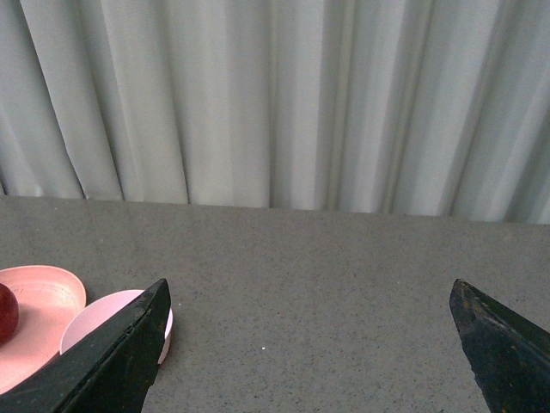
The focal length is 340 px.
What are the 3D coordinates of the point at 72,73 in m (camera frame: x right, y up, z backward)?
(-0.354, 0.239, -0.591)

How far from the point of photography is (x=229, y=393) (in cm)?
37.1

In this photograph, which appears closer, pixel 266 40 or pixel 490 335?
pixel 490 335

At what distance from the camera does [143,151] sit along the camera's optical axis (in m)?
0.67

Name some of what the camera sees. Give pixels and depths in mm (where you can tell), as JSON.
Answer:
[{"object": "plate", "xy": [39, 314], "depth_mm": 467}, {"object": "bowl", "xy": [91, 323]}]

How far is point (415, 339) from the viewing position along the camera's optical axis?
1.429ft

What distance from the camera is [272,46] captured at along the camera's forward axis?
1.950 ft

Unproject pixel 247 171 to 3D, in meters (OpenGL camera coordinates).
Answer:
(-0.055, 0.079, -0.693)

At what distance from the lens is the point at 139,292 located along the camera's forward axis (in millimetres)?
440

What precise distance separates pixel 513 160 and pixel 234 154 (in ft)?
1.73

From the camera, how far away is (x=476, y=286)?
0.52 metres

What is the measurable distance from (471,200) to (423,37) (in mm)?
347

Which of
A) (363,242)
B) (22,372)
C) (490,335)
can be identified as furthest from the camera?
(363,242)

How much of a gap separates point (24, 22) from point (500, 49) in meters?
0.80

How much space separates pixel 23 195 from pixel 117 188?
0.753 feet

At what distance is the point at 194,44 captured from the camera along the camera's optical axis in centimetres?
58.0

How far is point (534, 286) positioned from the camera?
1.714ft
